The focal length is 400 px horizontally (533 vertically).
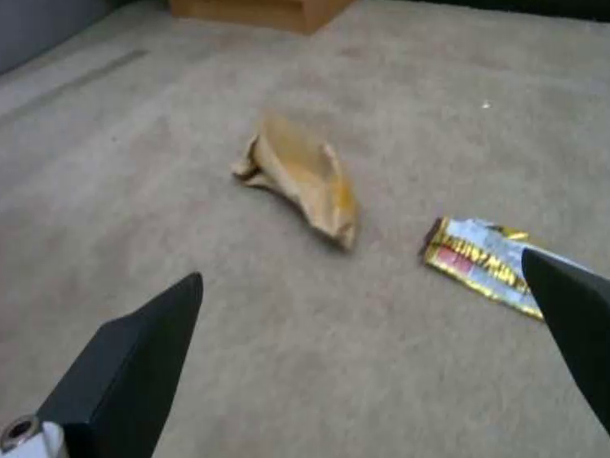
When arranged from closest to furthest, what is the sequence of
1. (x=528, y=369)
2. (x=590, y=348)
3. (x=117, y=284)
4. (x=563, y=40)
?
(x=590, y=348), (x=528, y=369), (x=117, y=284), (x=563, y=40)

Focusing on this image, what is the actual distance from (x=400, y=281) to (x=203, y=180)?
10.59 inches

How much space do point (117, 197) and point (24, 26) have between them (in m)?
0.560

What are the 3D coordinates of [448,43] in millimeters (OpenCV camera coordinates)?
(306, -295, 831)

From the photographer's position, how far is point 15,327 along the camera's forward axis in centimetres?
36.5

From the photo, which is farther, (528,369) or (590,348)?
(528,369)

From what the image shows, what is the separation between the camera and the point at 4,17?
0.806 metres

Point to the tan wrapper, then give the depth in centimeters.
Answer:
(299, 179), 43.8 centimeters

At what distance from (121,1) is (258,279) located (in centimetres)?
102.7

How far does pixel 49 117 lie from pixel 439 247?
62.3 centimetres

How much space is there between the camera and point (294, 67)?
779 millimetres

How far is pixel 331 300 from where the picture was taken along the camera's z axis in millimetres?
364

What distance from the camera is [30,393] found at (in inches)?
12.53

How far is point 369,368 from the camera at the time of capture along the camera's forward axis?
0.312m

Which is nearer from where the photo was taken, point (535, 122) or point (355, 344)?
point (355, 344)

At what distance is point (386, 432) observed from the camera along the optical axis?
27.6cm

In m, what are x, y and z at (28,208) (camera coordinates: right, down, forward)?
(-0.322, -0.018, 0.490)

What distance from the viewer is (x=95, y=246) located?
0.436m
